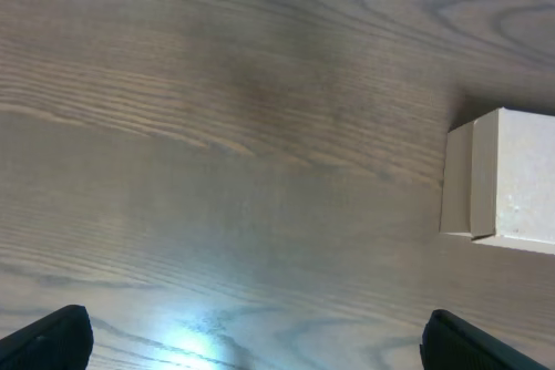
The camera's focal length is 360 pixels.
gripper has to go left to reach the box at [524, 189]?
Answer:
no
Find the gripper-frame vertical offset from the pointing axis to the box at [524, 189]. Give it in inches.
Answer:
down: 3.1
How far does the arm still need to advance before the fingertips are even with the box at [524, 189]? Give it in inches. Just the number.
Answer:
10.3
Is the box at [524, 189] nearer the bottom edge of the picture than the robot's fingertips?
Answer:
no
